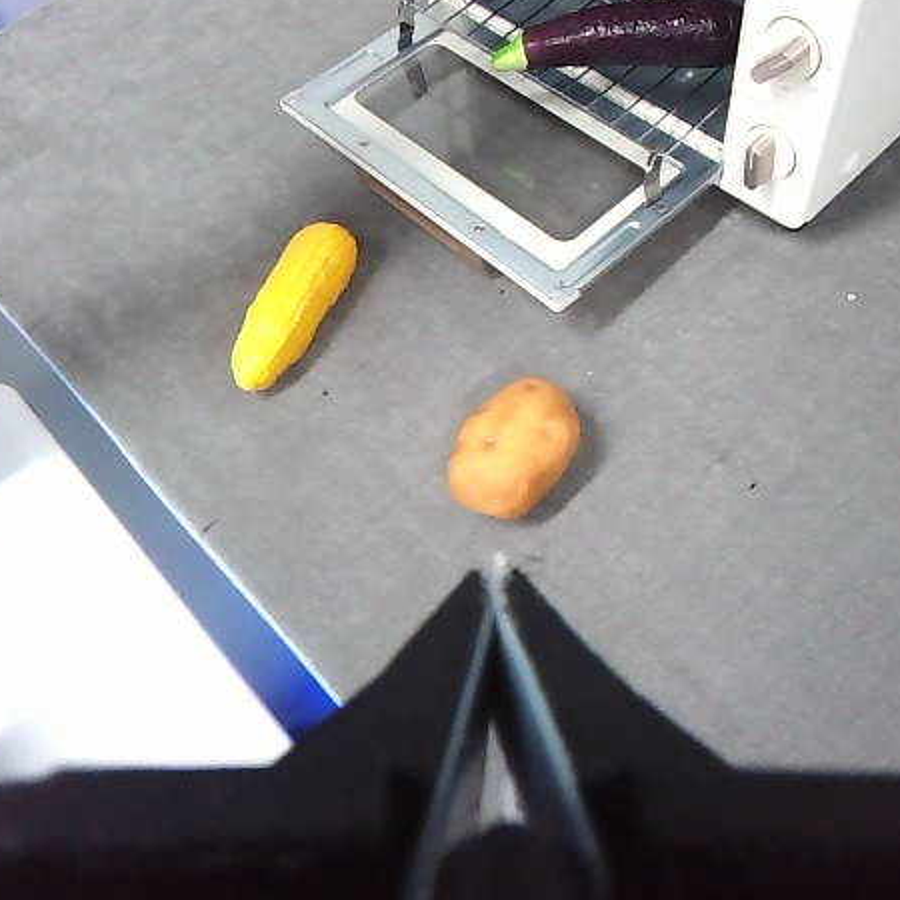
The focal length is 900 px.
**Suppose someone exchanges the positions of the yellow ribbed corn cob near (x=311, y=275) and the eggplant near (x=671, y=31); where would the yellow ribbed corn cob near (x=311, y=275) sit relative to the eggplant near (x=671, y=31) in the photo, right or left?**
right

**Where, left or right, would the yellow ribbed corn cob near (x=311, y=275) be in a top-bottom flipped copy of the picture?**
left

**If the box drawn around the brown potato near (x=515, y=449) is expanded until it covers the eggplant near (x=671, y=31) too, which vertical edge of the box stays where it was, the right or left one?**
left

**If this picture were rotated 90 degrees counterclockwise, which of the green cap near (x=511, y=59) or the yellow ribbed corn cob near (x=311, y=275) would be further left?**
the green cap

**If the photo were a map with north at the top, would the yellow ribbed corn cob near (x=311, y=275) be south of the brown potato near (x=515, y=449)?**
no

